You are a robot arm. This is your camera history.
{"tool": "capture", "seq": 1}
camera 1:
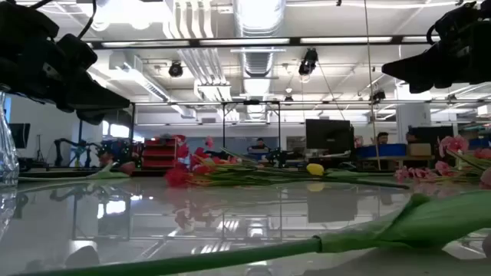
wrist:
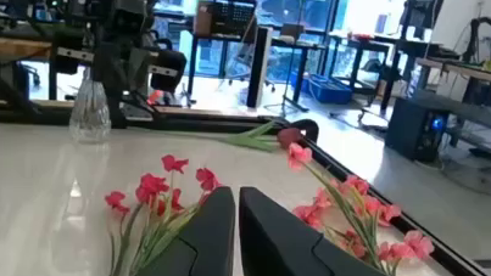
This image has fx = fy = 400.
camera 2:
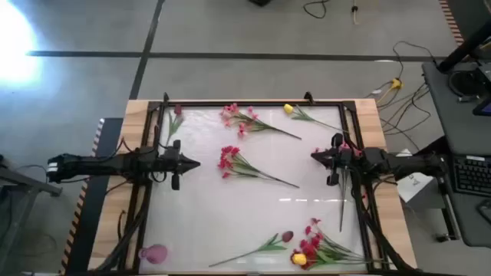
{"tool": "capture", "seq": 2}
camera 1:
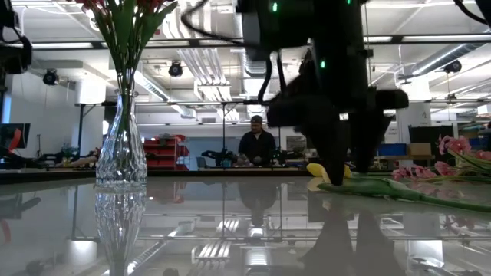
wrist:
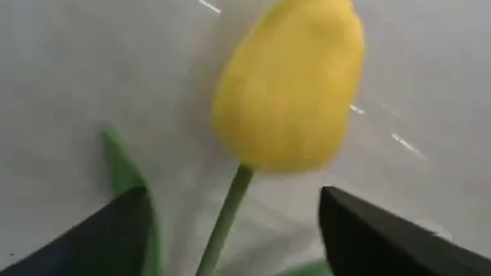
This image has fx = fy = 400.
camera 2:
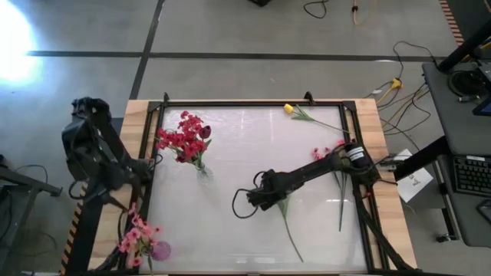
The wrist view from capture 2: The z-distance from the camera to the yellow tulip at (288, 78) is 4.0 inches.
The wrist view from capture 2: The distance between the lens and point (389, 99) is 5.8 inches.
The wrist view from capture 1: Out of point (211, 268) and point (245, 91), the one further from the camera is point (245, 91).
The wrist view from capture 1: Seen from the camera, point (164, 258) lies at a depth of 2.6 inches.
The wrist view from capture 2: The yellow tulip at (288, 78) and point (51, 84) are 2.7 inches apart.
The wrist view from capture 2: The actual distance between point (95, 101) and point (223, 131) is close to 1.6 inches.
